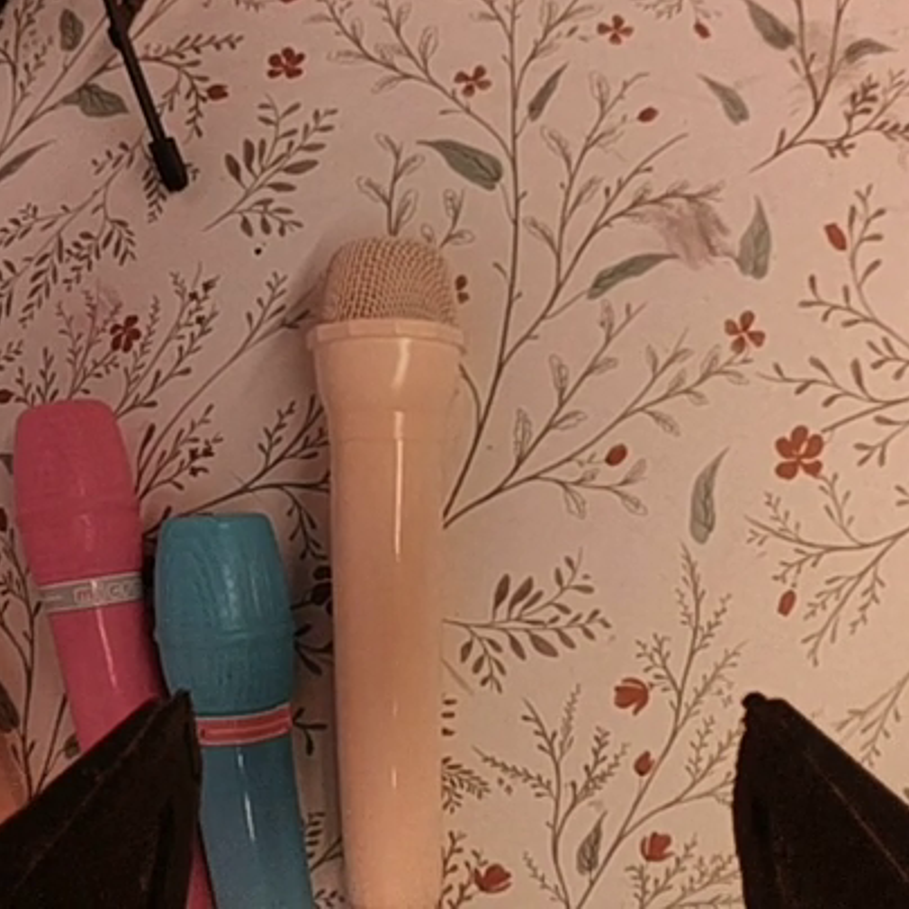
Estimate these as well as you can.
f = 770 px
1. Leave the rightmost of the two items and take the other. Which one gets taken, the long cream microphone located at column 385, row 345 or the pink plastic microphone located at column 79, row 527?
The pink plastic microphone
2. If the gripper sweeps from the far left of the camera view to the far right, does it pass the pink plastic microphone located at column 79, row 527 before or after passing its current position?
Before
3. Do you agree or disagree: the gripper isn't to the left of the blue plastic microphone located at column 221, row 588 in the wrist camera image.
Agree
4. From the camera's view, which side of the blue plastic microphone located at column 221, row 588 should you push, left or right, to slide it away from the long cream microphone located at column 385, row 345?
Right
